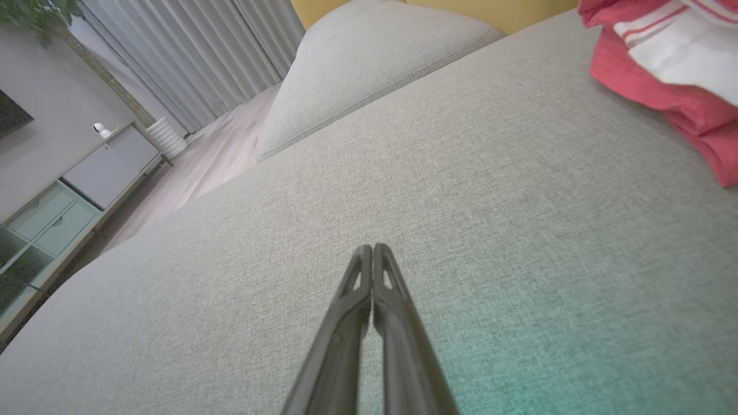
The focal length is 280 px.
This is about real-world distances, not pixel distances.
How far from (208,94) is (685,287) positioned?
13.474 feet

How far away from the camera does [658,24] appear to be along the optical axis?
0.461 ft

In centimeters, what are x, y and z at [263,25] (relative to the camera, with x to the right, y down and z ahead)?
(-110.6, -214.5, 290.6)

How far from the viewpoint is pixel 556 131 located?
0.580 feet

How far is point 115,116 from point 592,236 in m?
3.646

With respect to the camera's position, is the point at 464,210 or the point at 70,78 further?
the point at 70,78

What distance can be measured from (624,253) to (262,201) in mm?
273

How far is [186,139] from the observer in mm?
3436

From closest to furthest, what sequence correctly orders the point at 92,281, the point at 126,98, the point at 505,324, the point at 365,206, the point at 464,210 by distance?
1. the point at 505,324
2. the point at 464,210
3. the point at 365,206
4. the point at 92,281
5. the point at 126,98

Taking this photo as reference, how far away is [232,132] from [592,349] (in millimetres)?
2888

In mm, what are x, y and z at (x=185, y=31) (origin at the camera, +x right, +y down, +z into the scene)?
(-1923, -2081, 2881)

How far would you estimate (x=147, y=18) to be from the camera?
2766 millimetres

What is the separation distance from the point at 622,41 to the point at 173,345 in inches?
13.83

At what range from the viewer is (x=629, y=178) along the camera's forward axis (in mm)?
137

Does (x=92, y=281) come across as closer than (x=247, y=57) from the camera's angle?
Yes

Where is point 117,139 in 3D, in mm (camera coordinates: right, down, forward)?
(-2042, -742, 2243)

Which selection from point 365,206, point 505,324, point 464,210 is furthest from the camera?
point 365,206

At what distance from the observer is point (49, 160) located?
1.928 meters

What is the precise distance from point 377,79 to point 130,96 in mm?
3326

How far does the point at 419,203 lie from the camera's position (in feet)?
0.606

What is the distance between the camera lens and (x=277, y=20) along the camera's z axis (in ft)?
9.473

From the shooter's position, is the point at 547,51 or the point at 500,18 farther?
the point at 500,18

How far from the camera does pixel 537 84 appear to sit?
0.221m
